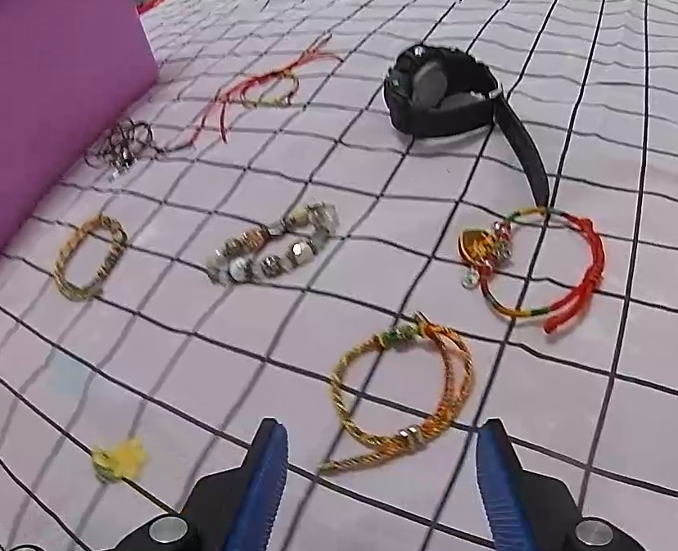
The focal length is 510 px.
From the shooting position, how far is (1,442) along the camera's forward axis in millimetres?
234

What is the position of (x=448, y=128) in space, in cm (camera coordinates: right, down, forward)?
(6.3, -8.8, 28.5)

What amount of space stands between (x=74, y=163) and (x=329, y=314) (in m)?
0.32

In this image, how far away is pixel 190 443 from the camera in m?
0.20

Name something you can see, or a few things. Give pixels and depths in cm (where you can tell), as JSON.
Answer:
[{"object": "gold braided bracelet", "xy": [402, 400]}, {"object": "black watch", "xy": [445, 92], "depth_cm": 30.2}, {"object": "dark chain", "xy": [125, 145]}, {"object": "beaded bracelet", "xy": [272, 251]}, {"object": "red cord bracelet", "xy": [542, 269]}]

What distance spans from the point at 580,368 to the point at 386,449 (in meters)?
0.08

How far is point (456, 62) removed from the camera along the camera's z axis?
0.959 ft

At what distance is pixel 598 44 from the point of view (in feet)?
1.13

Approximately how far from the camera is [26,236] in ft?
1.15

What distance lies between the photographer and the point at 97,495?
19.9cm

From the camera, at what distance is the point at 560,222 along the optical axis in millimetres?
233

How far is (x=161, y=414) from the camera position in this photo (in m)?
0.22

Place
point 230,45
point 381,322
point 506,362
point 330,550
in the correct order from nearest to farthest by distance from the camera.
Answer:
point 330,550
point 506,362
point 381,322
point 230,45

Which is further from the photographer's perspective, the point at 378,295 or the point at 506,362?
the point at 378,295

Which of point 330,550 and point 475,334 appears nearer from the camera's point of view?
point 330,550

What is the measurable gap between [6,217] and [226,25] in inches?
12.87

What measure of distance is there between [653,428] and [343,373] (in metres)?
0.13

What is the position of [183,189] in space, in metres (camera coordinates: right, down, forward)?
(-0.106, -0.059, 0.327)
